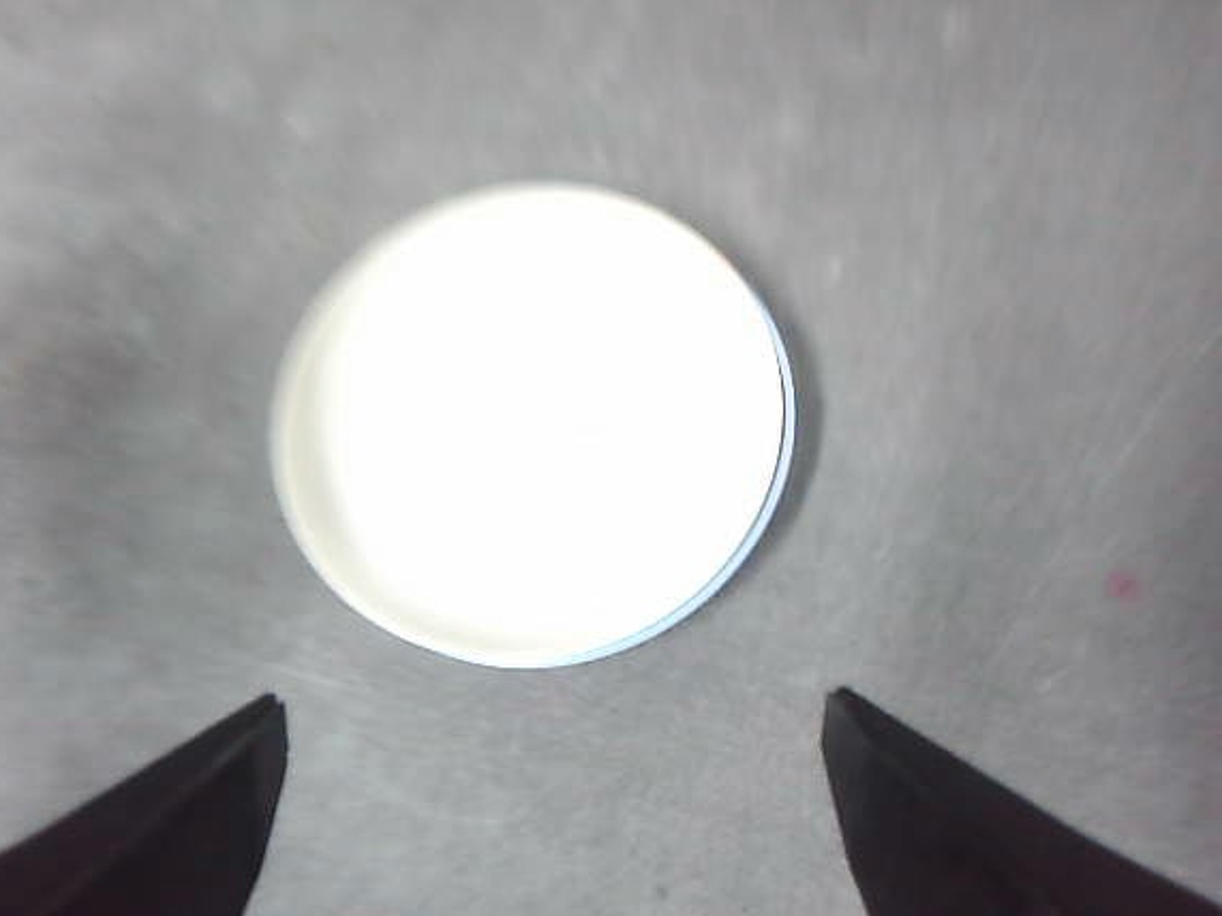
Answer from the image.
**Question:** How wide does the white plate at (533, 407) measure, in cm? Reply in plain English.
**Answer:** The white plate at (533, 407) measures 20.7 centimeters across.

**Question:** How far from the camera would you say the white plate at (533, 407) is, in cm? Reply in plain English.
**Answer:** The estimated depth of the white plate at (533, 407) from the camera is 41.3 centimeters.

